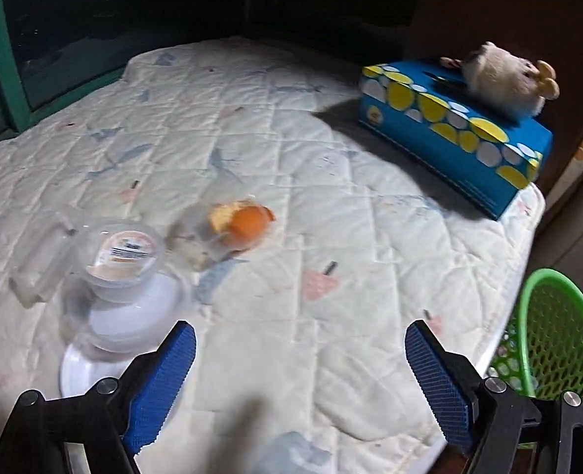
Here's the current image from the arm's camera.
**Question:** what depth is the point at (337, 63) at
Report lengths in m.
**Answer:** 0.55 meters

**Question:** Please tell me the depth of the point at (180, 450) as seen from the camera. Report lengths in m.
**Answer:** 0.15 meters

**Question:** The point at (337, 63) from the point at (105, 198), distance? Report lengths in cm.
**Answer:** 51 centimeters

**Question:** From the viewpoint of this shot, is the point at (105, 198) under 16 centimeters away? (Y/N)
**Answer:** N

